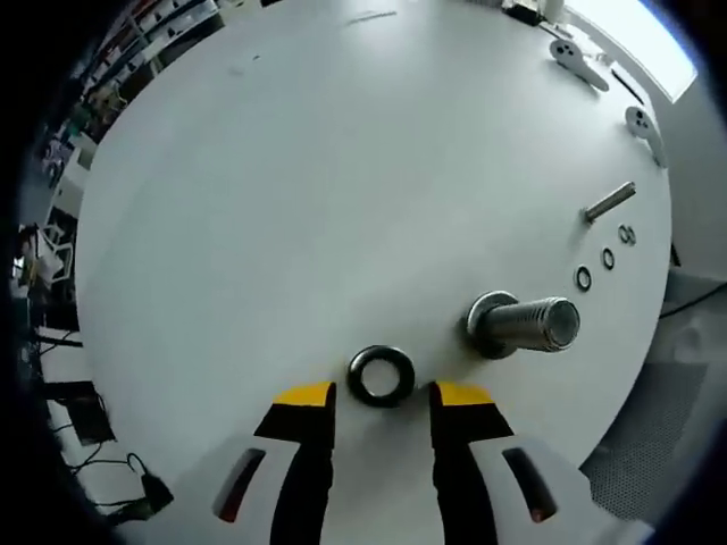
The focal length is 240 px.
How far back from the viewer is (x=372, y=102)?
165 mm

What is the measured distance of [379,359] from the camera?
0.13 meters

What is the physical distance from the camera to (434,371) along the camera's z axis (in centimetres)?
12.6

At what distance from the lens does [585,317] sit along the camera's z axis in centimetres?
12.8

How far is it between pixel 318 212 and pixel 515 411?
180 mm

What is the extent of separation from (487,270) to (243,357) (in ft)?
0.53

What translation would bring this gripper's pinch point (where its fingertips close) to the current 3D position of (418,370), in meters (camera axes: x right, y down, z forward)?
(0.024, 0.002, 0.002)

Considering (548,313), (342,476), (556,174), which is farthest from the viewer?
(556,174)

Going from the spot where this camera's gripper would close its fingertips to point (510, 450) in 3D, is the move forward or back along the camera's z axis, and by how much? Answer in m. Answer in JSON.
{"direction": "back", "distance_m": 0.075}

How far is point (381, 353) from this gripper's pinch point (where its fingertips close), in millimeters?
10

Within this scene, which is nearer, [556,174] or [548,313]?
[548,313]

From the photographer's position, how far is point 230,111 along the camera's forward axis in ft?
0.57

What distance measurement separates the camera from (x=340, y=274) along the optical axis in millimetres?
138

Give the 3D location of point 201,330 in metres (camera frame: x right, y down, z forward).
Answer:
(-0.125, 0.038, 0.133)

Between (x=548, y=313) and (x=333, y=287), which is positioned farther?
(x=333, y=287)

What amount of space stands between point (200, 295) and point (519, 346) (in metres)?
0.20

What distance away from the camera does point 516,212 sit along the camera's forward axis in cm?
14.3

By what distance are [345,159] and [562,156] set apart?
19.7 cm

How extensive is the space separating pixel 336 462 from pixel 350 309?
0.326 feet

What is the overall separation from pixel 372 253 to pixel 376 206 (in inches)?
1.23

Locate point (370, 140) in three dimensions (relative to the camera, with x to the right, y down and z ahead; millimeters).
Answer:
(-6, -100, 156)

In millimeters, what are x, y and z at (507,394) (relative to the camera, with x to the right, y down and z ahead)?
(79, 72, 121)

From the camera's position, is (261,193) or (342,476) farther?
(261,193)

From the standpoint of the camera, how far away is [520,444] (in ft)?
0.16

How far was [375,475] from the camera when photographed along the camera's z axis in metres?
0.11

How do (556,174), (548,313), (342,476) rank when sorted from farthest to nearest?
(556,174), (342,476), (548,313)

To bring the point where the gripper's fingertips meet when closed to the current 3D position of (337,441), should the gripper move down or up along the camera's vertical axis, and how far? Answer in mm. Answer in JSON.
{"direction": "down", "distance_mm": 48}
